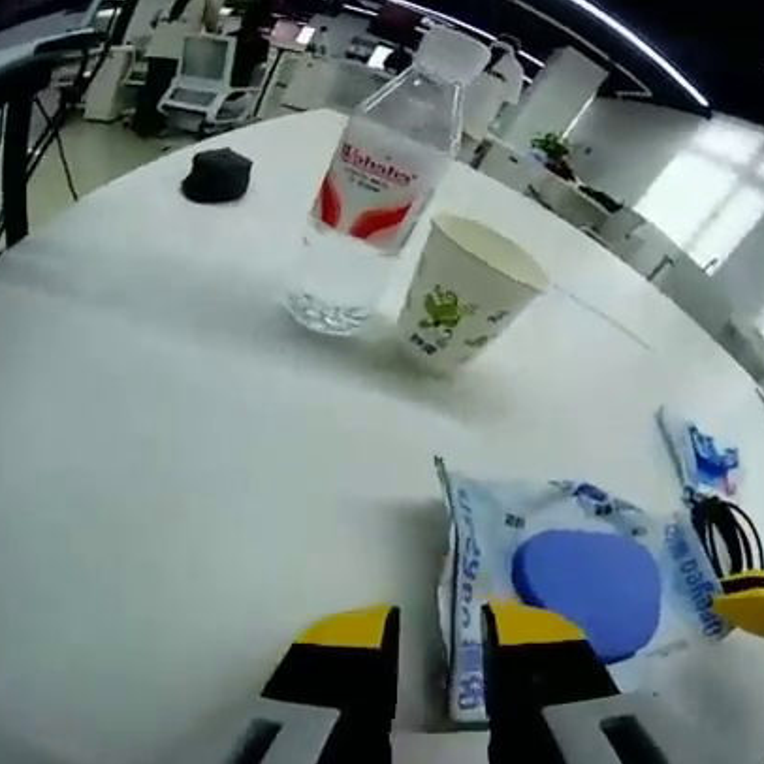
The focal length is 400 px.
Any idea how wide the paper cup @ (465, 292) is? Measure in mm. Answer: 59 mm
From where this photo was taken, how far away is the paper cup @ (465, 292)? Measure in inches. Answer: 7.7 in
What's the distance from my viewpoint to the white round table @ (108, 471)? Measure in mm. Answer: 116 mm
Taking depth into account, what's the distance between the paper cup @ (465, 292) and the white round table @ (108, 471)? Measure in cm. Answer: 18.6 cm
